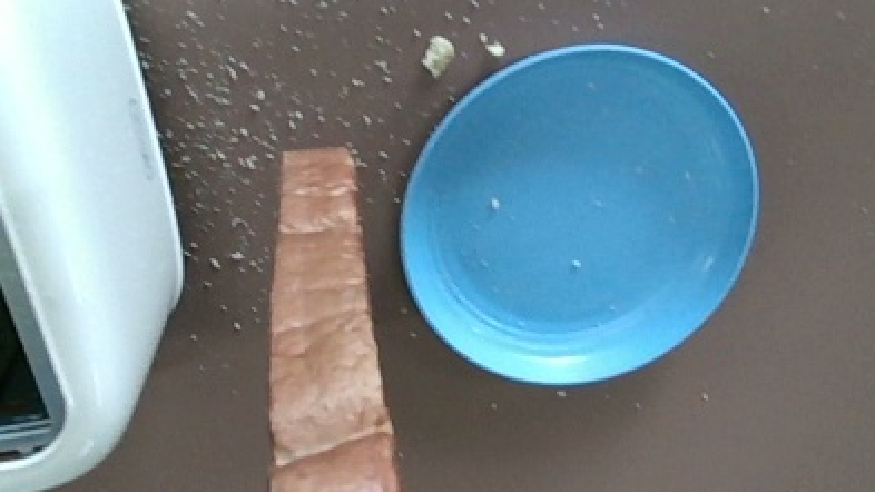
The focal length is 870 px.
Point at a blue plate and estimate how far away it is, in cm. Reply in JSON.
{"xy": [582, 201], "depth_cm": 48.1}
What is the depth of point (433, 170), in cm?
45.0
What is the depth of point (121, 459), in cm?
52.9
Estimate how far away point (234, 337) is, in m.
0.50
